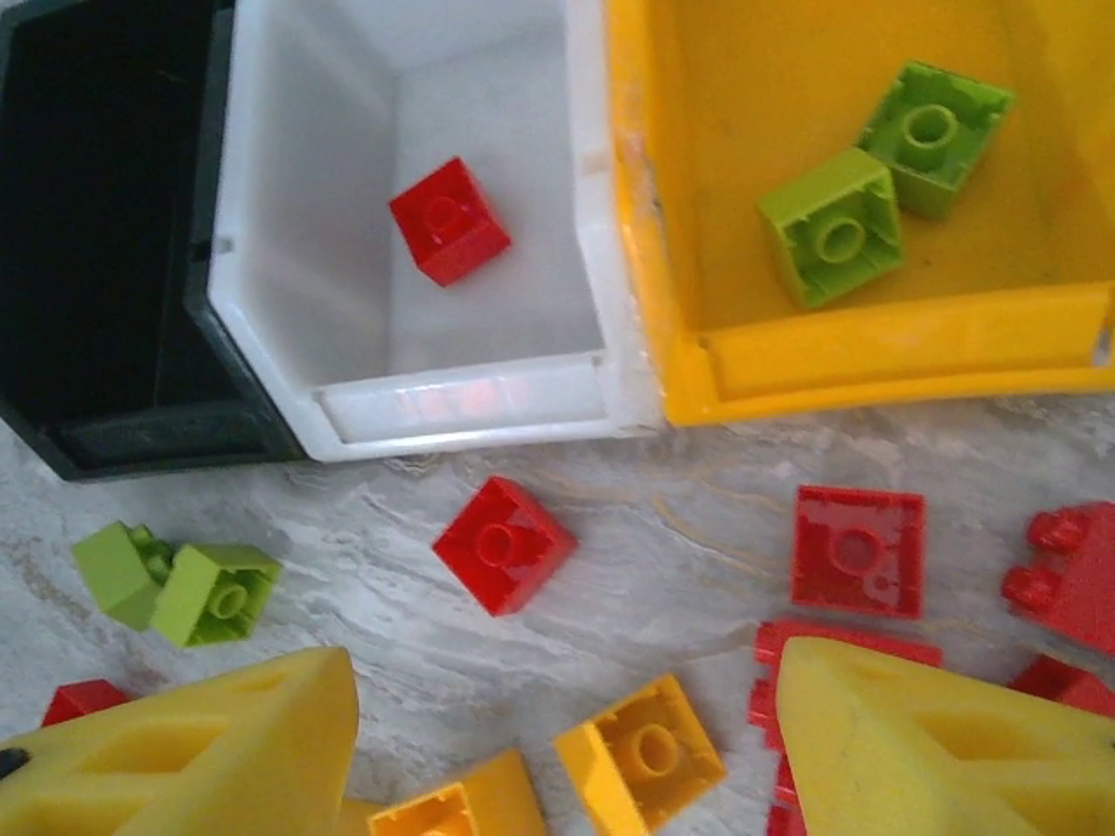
Question: Starting from the middle of the photo, should the arm slide left or right to avoid the red lego @ column 858, row 539?
Answer: left

Question: To put the red lego @ column 858, row 539 at the image centre by turning the camera, should the camera turn right or left?
Answer: right

Question: If I tell a helper to swap the lime green brick @ column 215, row 596 with the red block @ column 446, row 222, in which direction would they carry the red block @ column 446, row 222 across the image, left or right?
Answer: left

Question: To place a cup beside the red block @ column 446, row 222 on the side away from the lime green brick @ column 215, row 596, should it go left or right of the red block @ column 446, row 222 in the image?
Answer: right

